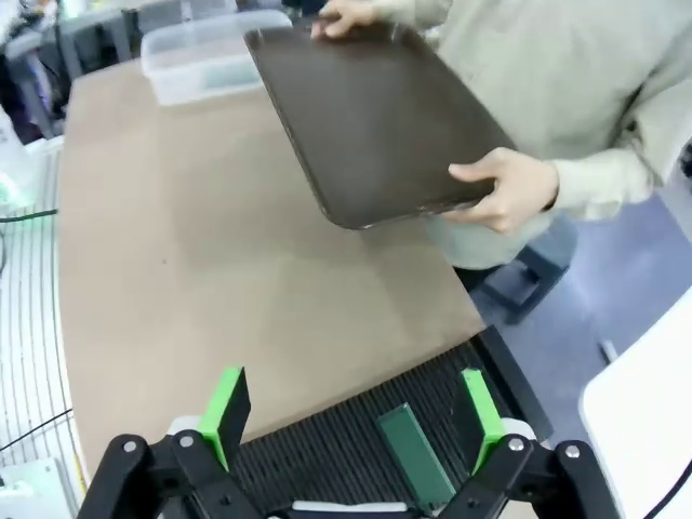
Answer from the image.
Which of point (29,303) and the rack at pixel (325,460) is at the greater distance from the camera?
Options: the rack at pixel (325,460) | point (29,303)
point (29,303)
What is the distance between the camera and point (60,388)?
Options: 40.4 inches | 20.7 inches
20.7 inches
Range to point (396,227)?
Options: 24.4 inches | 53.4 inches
24.4 inches
